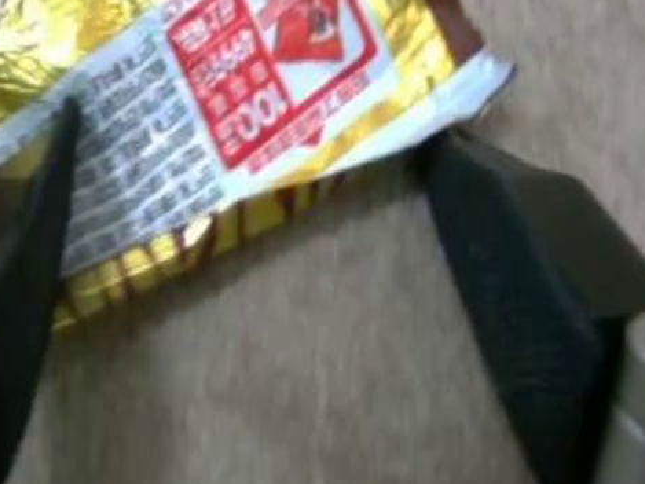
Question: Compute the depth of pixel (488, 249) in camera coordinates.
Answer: approx. 11.0 cm

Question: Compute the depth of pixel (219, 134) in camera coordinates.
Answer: approx. 13.3 cm

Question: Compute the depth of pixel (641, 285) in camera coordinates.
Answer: approx. 9.3 cm

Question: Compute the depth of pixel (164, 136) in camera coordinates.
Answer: approx. 13.0 cm

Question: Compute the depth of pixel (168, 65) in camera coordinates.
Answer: approx. 13.2 cm

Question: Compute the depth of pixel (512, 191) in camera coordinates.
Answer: approx. 10.4 cm

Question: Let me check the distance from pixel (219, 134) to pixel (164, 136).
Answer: approx. 1.1 cm

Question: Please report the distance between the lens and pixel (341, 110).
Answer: approx. 13.6 cm

